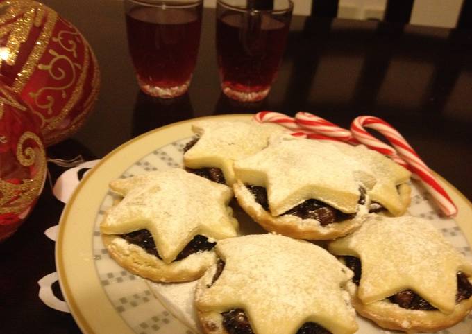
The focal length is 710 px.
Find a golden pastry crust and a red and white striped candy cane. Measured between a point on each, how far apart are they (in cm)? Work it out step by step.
Golden pastry crust: pixel (168, 222), depth ≈ 32.4 cm
Red and white striped candy cane: pixel (403, 156), depth ≈ 39.7 cm
Offset across the image ≈ 12.8 cm
Depth offset = 39.7 - 32.4 = 7.3 cm
Total distance = √(offset across the image² + depth offset²) = √(12.8² + 7.3²) = 14.7 cm
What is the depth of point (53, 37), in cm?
36.1
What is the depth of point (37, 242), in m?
0.34
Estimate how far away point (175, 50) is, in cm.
43.9
